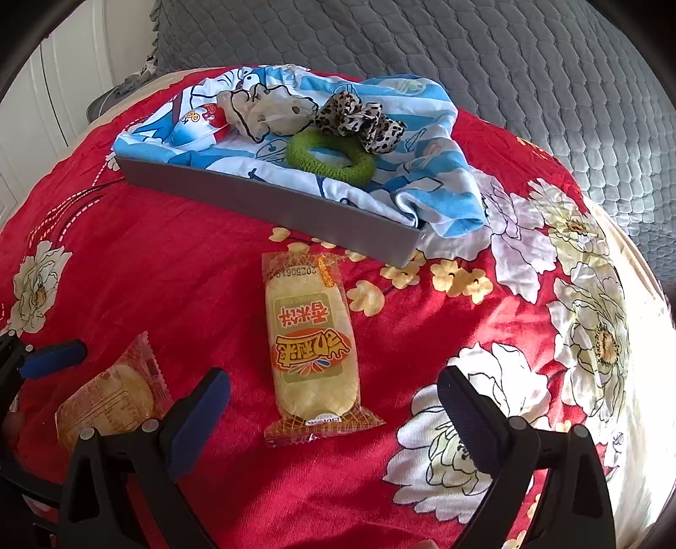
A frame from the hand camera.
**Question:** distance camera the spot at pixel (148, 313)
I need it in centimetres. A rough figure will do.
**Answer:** 13 centimetres

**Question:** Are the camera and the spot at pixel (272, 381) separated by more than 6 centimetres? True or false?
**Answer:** true

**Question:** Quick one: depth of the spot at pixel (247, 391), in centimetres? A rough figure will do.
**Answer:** 12 centimetres

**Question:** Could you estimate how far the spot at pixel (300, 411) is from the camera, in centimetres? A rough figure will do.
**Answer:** 10 centimetres

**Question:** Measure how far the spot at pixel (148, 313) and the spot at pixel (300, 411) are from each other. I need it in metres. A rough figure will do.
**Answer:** 0.11 metres

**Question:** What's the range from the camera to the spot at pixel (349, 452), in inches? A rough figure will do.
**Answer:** 4 inches

